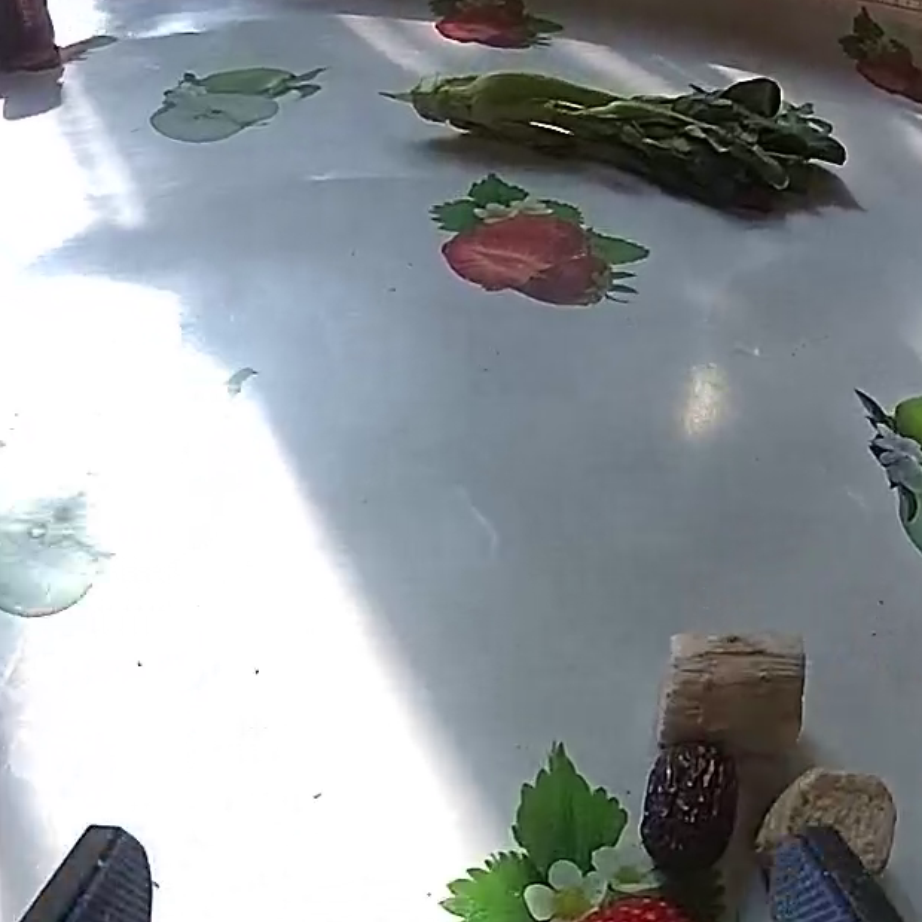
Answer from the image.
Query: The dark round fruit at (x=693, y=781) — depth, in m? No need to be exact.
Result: 0.18m
